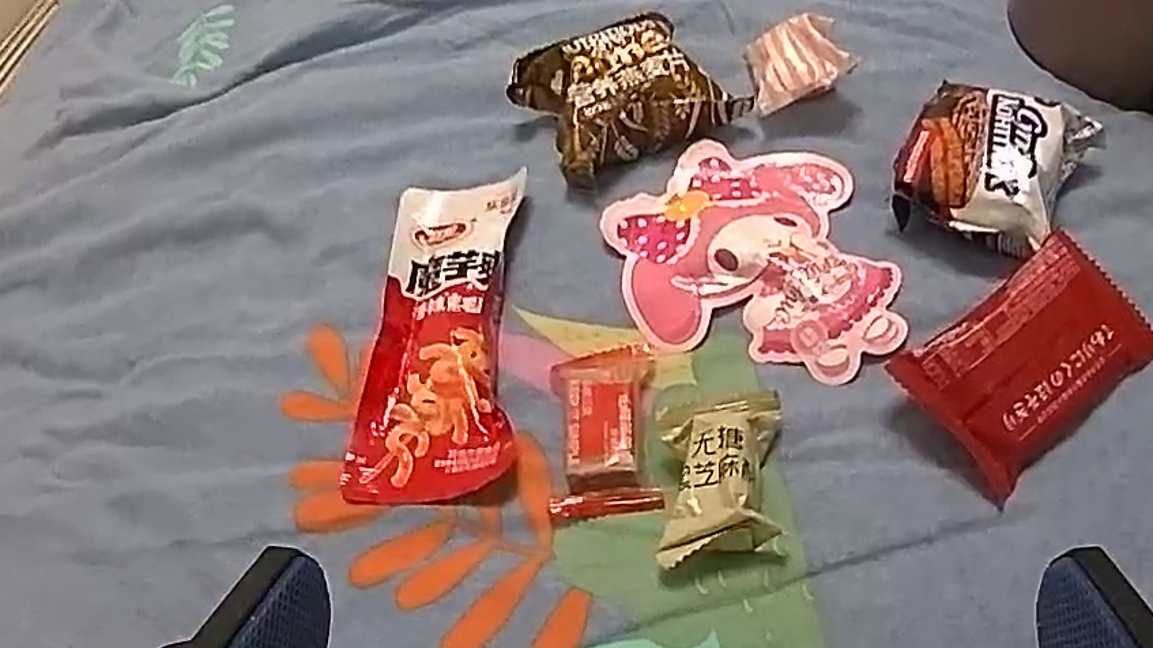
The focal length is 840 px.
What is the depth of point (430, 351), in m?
0.293
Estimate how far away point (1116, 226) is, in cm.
29.4
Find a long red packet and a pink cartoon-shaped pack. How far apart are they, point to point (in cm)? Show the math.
Long red packet: at (434, 436), depth ≈ 27.5 cm
Pink cartoon-shaped pack: at (737, 226), depth ≈ 30.6 cm
Gap in the image plane ≈ 12.8 cm
Depth gap = 30.6 − 27.5 = 3.1 cm
Distance = √(gap in the image plane² + depth gap²) = √(12.8² + 3.1²) = 13.2 cm
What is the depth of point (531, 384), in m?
0.287
